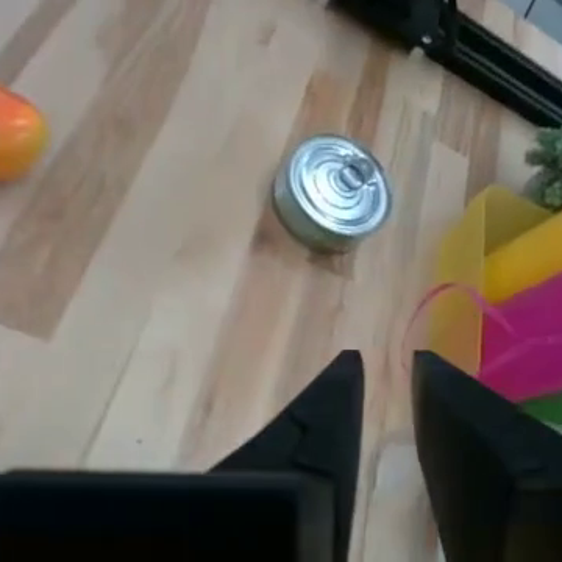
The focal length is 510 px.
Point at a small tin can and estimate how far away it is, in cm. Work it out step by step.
Pixel: (330, 189)
Endpoints: (292, 154), (370, 233)
Apparent size = sqrt((370 - 292)**2 + (233 - 154)**2) = 111 px
Actual size ~ 7.9 cm
Distance = focal length * actual size / apparent size = 510 * 7.9 / 111 = 36.3 cm
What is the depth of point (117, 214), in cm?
32.5
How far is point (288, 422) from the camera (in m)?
0.071
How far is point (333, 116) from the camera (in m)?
0.441
